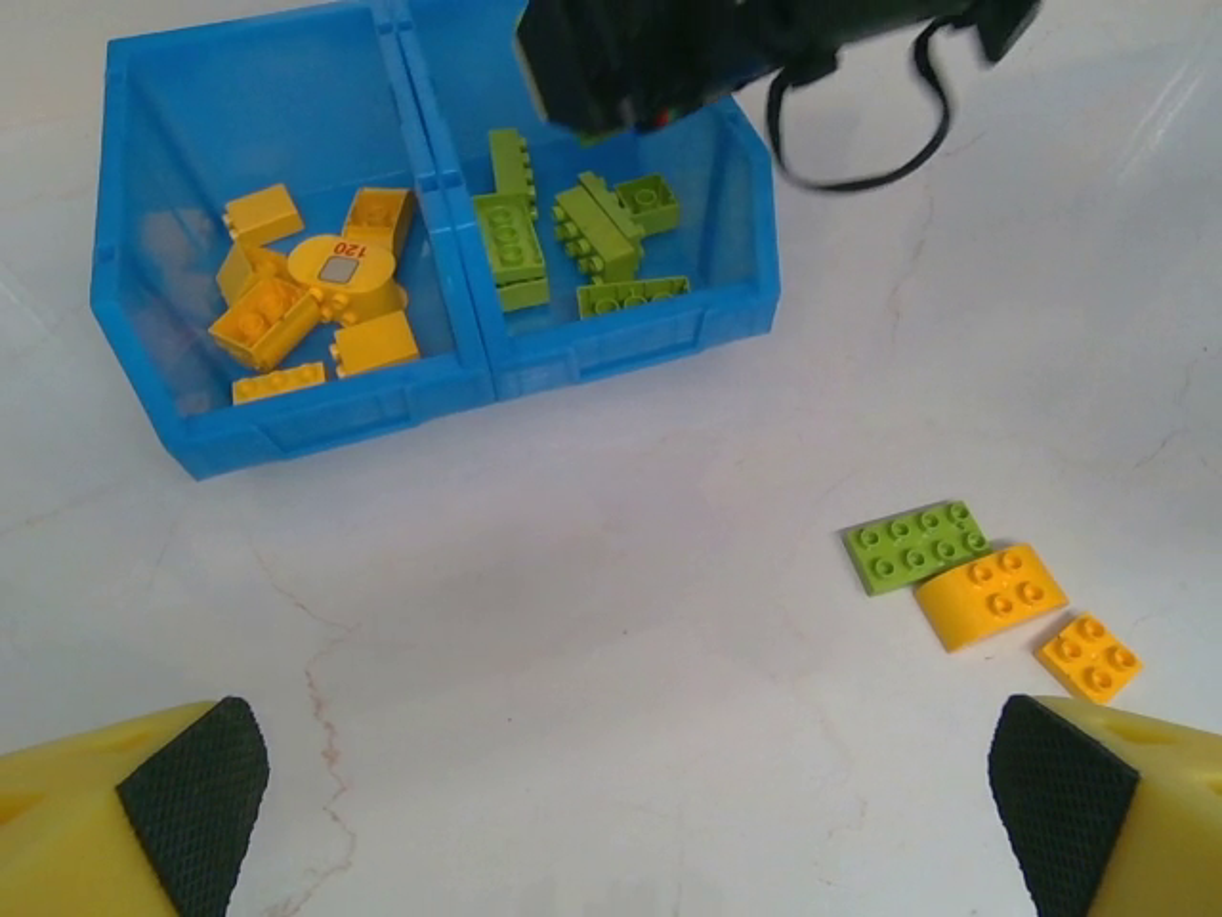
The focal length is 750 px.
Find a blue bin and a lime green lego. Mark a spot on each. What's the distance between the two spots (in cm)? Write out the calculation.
Blue bin: pixel (329, 100), depth ≈ 45.3 cm
Lime green lego: pixel (596, 295), depth ≈ 42.2 cm
Offset across the image ≈ 20.6 cm
Depth offset = 45.3 - 42.2 = 3.1 cm
Distance = √(offset across the image² + depth offset²) = √(20.6² + 3.1²) = 20.8 cm
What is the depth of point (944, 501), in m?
0.381
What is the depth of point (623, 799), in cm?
31.1
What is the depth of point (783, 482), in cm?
38.7
